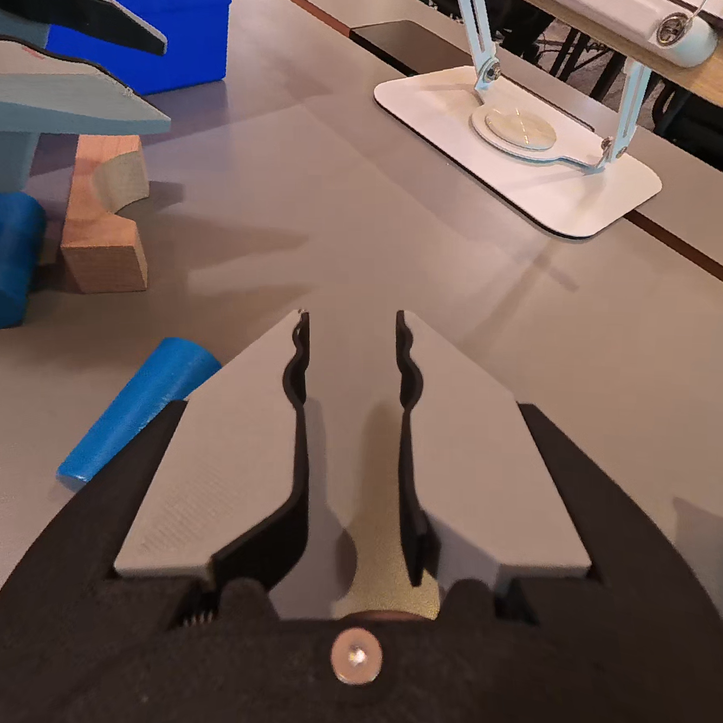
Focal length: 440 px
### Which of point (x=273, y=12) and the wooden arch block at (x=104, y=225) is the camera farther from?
Point (x=273, y=12)

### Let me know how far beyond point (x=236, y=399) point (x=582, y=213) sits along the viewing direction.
Approx. 23.3 cm

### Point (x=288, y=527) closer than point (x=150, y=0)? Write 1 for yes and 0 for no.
1

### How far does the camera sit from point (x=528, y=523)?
Approx. 7.0 cm

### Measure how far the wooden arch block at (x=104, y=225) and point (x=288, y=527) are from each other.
Approx. 18.3 cm

